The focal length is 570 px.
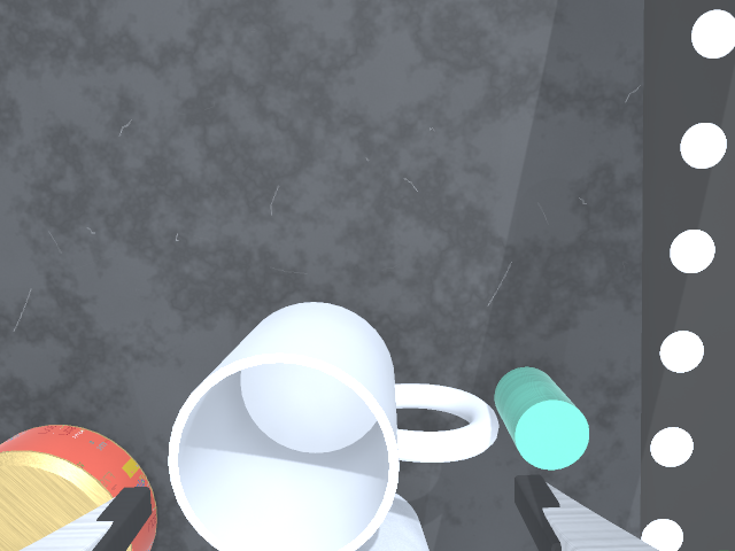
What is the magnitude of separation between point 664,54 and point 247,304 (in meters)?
0.203

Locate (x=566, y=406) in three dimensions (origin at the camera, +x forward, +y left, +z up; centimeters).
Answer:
(21.1, -7.4, -4.9)

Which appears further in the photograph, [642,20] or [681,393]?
[681,393]

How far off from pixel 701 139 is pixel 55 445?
11.72 inches

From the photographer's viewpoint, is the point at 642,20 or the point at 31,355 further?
the point at 31,355

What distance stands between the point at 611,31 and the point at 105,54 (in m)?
0.208

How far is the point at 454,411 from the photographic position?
0.730 ft

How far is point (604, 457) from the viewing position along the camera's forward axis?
25.6cm

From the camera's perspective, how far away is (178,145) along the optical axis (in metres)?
0.242

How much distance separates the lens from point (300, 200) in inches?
9.58

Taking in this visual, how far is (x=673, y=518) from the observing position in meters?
0.261

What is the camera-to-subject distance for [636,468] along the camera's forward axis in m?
0.256

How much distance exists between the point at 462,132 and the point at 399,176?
3.2cm

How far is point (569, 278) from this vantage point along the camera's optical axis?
0.802 ft

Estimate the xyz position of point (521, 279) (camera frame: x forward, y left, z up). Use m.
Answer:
(0.245, -0.067, -0.002)

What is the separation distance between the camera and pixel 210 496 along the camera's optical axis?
191 millimetres
